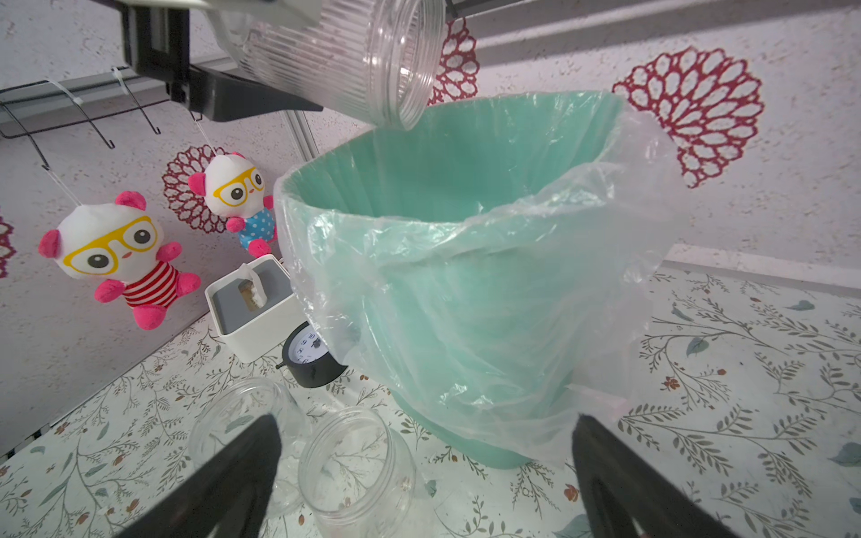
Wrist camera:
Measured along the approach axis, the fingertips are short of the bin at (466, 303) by 5.4 centimeters.
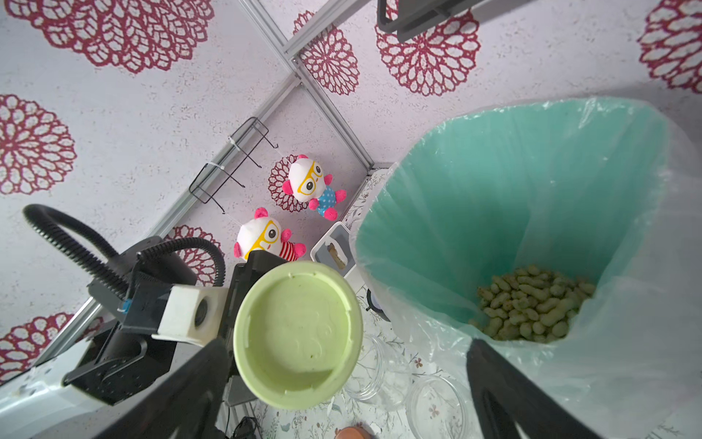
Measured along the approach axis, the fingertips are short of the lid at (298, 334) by 3.9 centimeters.
